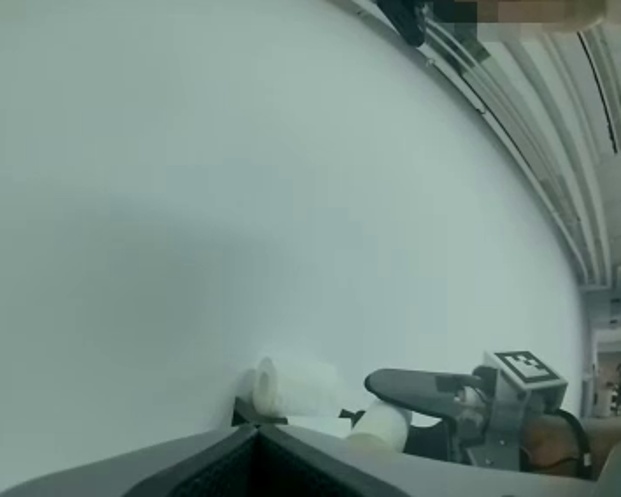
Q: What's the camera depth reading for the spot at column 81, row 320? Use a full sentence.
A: The spot at column 81, row 320 has a depth from the camera of 241 mm.
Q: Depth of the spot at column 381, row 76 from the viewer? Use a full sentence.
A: In this image, the depth of the spot at column 381, row 76 is roughly 789 mm.
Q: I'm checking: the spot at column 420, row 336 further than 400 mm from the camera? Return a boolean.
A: true
